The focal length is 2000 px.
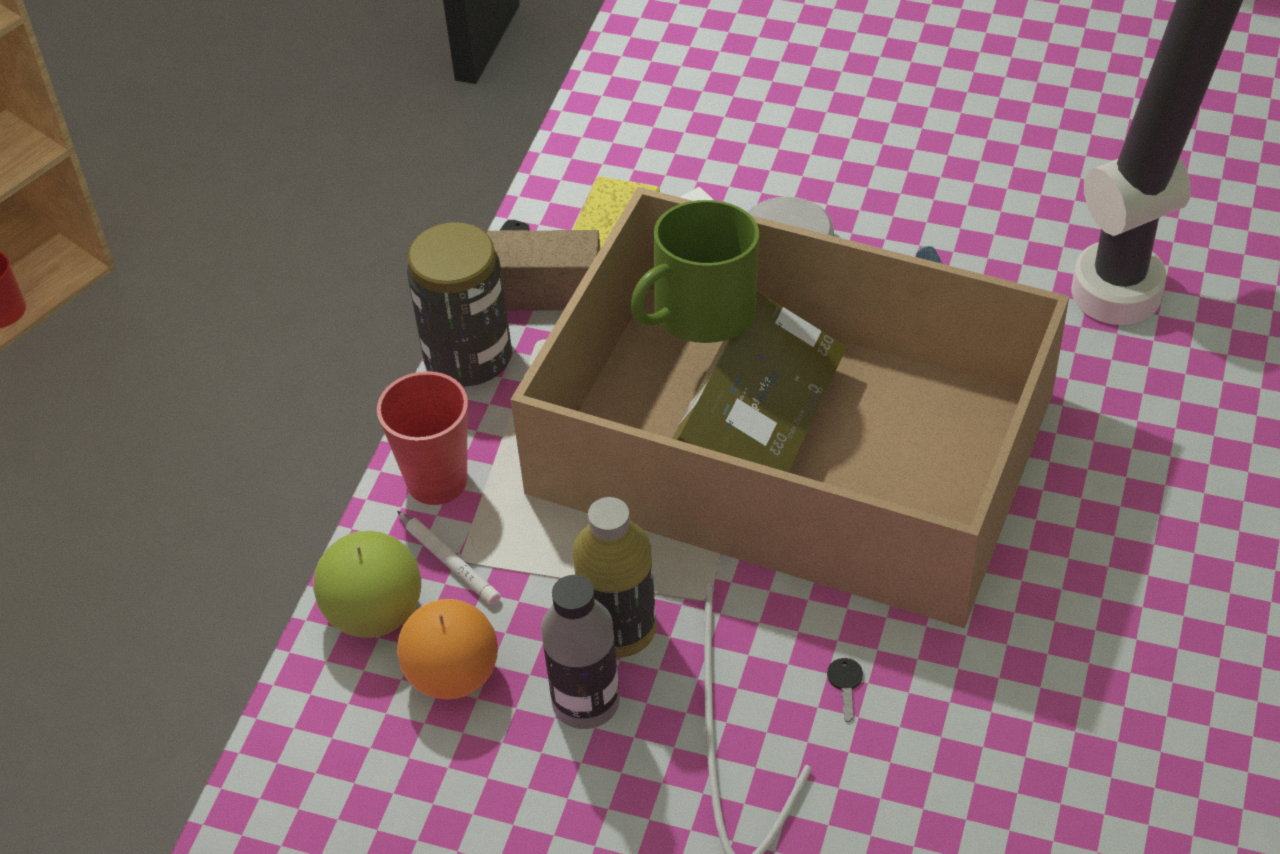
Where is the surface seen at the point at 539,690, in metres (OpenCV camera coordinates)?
(-0.078, 0.204, 1.543)

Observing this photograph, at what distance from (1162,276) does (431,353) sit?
642mm

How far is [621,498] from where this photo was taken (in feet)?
5.30

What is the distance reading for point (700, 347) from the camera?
69.29 inches

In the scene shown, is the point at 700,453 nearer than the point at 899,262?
Yes

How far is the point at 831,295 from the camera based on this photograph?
172.0cm

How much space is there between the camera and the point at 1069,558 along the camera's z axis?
1.60 m

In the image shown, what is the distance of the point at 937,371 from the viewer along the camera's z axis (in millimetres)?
1729

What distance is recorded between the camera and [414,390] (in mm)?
1639

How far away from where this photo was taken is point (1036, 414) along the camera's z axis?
1.63 metres

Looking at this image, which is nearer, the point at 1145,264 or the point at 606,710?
the point at 606,710

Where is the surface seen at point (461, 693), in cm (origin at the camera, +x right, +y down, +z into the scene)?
(-13.5, 20.2, 151.1)

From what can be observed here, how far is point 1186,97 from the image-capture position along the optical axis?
61.13 inches

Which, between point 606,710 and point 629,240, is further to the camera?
point 629,240

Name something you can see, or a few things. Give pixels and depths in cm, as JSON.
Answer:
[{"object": "key", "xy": [845, 681], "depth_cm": 153.2}]

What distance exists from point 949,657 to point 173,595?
146.9 centimetres

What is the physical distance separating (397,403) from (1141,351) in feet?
2.12

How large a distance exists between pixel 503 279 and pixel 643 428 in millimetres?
195
